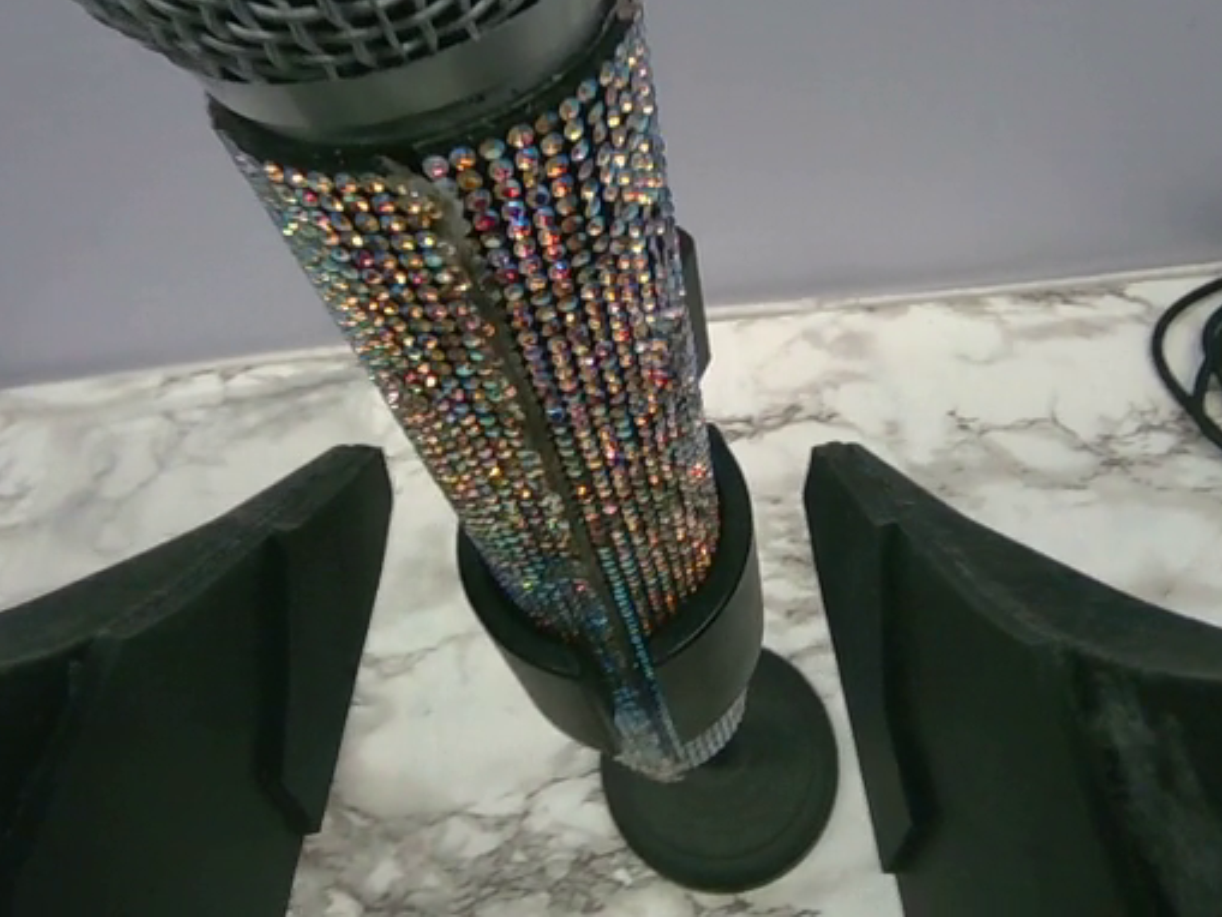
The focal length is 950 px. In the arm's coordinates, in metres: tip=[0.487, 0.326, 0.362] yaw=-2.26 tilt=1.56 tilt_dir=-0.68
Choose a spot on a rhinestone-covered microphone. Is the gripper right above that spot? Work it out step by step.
Rhinestone-covered microphone: at (498, 294)
Where the gripper would land: (765, 869)
Offset right in the image ≈ 0.006 m, after correcting for the viewing angle (in raw pixels, the point is left of the landing spot)
Offset up in the image ≈ -0.021 m, after correcting for the viewing angle (in raw pixels, the point is above the landing spot)
Image right, in the arm's axes = (cos(yaw), sin(yaw)) = (cos(-2.26), sin(-2.26)) = (-0.636, -0.772)
Image up, in the arm's axes = (-sin(yaw), cos(yaw)) = (0.772, -0.636)
Move = offset right × image right + offset up × image up = 0.006 × (-0.636, -0.772) + (-0.021) × (0.772, -0.636) = (-0.020, 0.009) m
Goal = tip + move = (0.487, 0.326) + (-0.020, 0.009) = (0.467, 0.335) m
Distance to move = √((-0.020)² + 0.009²) = 0.022 m
Lined up (within 0.02 m)? 0.022 ≥ 0.02, so no
